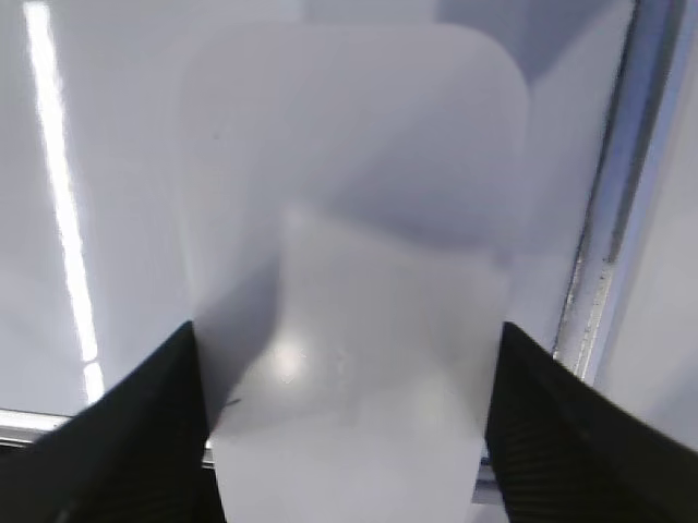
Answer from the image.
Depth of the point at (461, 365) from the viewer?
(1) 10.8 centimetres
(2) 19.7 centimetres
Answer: 1
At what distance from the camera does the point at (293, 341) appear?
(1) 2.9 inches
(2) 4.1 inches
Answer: 2
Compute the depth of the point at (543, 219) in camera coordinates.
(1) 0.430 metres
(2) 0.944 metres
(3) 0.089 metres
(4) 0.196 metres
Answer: 4
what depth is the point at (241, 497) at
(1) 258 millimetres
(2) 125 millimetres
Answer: 2
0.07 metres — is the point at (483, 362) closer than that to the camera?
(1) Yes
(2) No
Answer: 2
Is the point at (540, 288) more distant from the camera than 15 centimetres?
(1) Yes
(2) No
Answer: 1
